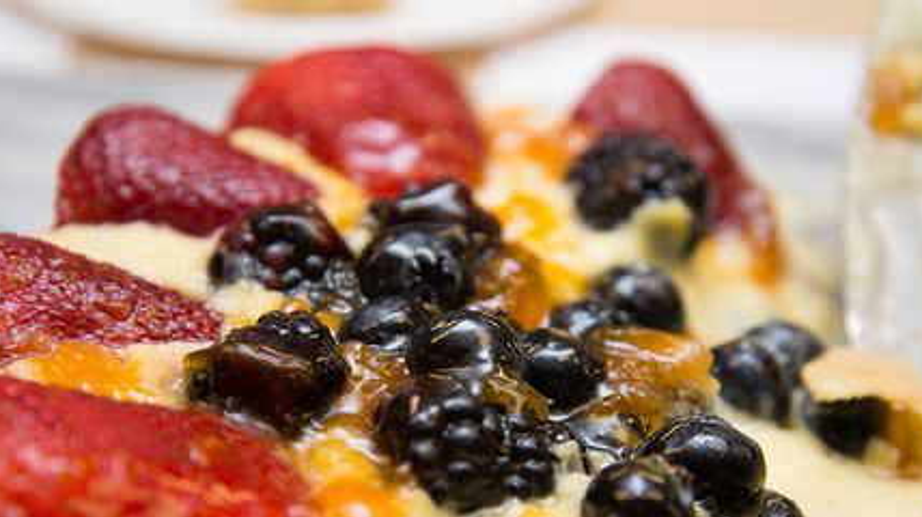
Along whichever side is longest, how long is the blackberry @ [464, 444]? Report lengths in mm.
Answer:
21 mm.
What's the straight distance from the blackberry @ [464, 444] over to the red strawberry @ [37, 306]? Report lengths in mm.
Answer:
57 mm.
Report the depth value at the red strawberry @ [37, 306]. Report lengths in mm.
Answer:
167 mm.
